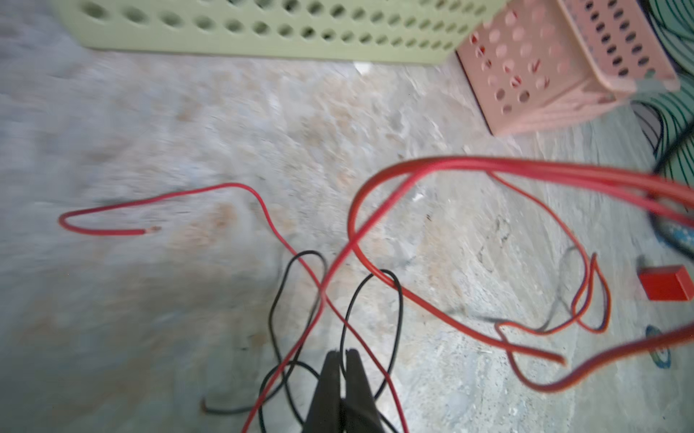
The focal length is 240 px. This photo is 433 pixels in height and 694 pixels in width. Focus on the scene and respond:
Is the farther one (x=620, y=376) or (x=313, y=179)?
(x=620, y=376)

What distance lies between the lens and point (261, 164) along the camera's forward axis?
0.144 meters

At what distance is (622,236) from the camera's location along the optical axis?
0.294m

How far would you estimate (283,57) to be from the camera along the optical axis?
0.169 meters

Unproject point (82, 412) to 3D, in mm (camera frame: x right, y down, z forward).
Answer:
(-99, 69, 93)

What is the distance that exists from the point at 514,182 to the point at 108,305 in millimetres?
307

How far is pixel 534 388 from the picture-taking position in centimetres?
18.2

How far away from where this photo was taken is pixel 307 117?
16.5 cm

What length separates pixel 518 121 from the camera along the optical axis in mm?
223

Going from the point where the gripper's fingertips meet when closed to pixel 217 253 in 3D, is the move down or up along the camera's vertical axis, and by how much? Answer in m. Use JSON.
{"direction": "up", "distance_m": 0.035}

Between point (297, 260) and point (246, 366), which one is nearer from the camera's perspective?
point (246, 366)

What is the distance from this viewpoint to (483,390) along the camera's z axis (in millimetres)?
164

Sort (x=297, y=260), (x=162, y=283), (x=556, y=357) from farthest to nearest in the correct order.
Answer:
(x=556, y=357)
(x=297, y=260)
(x=162, y=283)

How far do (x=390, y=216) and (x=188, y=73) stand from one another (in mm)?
148

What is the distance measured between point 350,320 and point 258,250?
0.064 meters

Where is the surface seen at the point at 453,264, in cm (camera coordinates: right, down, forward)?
(8.3, 3.0, 18.1)

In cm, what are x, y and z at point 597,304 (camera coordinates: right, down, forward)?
(25.2, 7.6, 23.9)

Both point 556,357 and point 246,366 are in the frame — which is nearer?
point 246,366

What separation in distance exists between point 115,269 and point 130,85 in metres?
0.090

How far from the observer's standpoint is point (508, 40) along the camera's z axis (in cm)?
20.7

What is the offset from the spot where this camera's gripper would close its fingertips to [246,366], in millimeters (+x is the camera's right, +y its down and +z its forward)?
(-46, 15, 21)

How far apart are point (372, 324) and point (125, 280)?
4.91 inches

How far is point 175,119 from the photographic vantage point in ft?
0.433

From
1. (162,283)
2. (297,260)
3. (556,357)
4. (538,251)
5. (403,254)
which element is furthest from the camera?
(538,251)

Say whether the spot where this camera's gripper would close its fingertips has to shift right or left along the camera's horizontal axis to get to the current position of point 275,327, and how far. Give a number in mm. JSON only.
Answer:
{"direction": "left", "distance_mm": 35}

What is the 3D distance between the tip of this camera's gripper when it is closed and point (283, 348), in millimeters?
43

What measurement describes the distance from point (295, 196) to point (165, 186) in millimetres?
66
